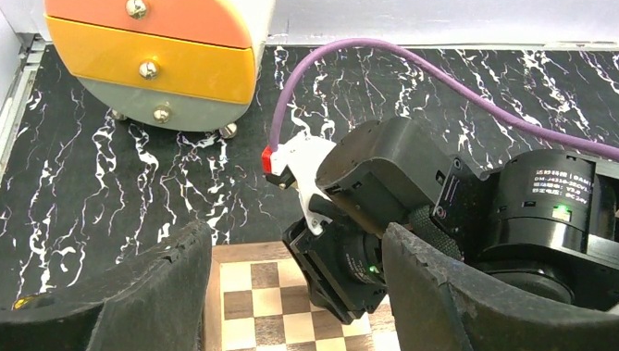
Input: the depth at point <411, 43>, in millimetres? Reply in plain English.
Output: The camera is separated from point <411, 43> by 747 millimeters.
Input: Is point <41, 290> nearer than 600 millimeters to the camera or not? Reply YES or NO.
Output: YES
Input: How far back from the lens is point <503, 87>, in millimetres? Reply in plain English.
Output: The z-distance from the camera to point <503, 87> is 707 millimeters.
